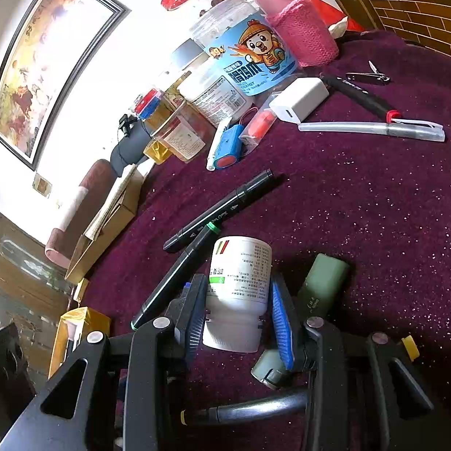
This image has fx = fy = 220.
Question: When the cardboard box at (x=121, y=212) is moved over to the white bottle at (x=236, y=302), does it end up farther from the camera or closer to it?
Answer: Closer

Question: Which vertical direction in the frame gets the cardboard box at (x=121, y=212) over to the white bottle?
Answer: Down

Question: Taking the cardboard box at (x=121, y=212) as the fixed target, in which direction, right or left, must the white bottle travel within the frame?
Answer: Left

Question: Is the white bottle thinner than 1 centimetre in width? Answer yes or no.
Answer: No

